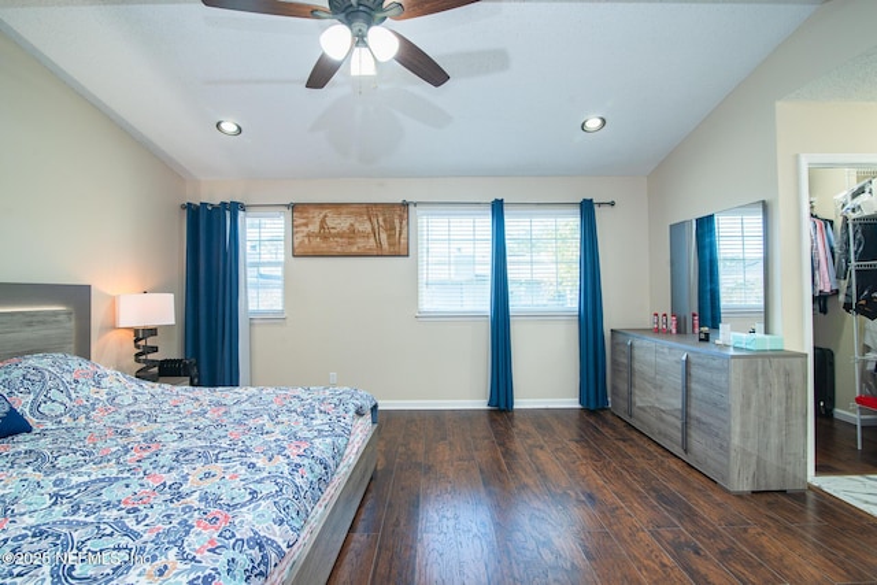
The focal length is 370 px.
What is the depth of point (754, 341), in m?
2.418
